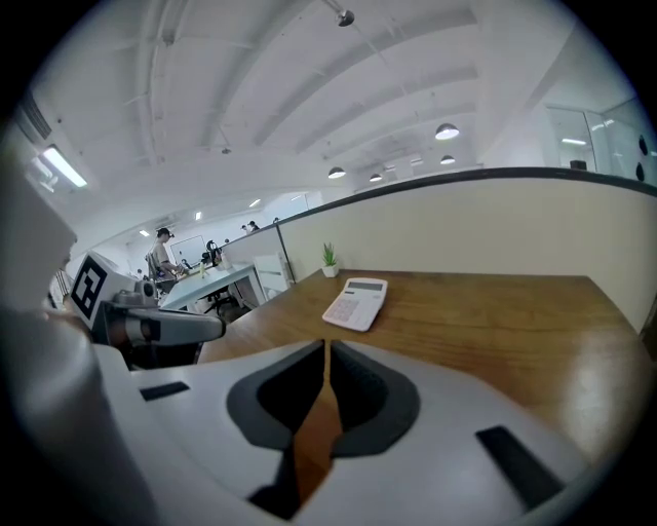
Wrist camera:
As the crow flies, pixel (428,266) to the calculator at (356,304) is twenty-seven centimetres.
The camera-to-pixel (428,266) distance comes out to forty-three centimetres.
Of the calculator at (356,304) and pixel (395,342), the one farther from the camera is the calculator at (356,304).
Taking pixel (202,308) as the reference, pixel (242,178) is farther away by one hundred thirty centimetres.
